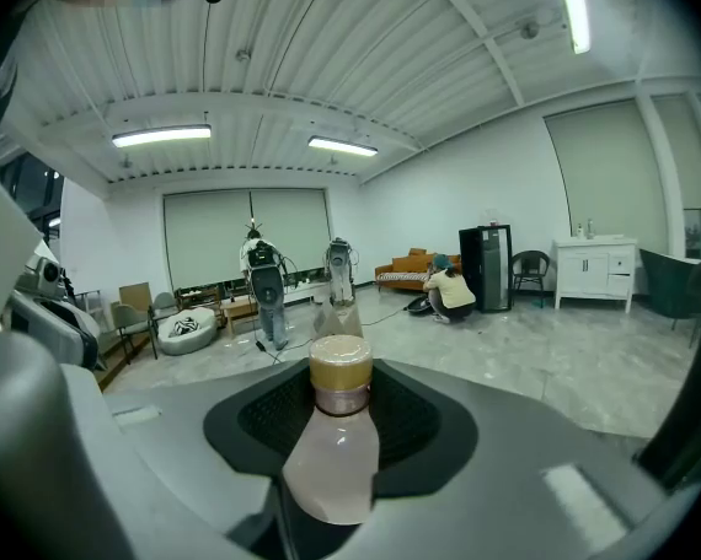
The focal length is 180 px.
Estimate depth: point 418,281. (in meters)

3.11 meters

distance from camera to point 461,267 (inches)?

88 inches

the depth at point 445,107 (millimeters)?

1839 millimeters

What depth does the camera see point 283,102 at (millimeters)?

1524 millimeters

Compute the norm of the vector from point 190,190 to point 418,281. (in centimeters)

453 centimeters

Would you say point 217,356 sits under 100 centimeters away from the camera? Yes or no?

no

